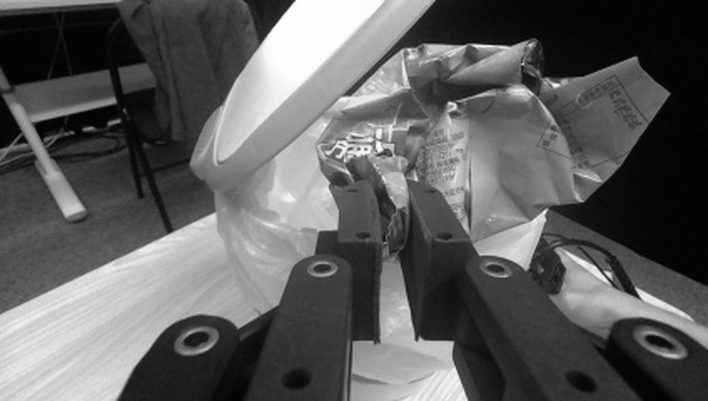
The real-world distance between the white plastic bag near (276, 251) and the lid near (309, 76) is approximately 96 mm.
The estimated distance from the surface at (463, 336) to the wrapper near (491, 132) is 74 mm.
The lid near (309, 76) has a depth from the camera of 144 mm.
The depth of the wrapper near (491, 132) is 124 mm.
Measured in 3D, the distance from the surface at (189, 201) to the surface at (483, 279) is 1622 mm.
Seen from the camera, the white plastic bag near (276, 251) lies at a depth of 196 mm.
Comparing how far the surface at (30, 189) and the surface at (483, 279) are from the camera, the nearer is the surface at (483, 279).
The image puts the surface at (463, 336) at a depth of 77 mm.
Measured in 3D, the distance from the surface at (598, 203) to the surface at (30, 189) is 2245 mm.
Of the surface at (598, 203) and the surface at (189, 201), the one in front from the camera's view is the surface at (598, 203).
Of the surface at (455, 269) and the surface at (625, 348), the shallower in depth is the surface at (625, 348).
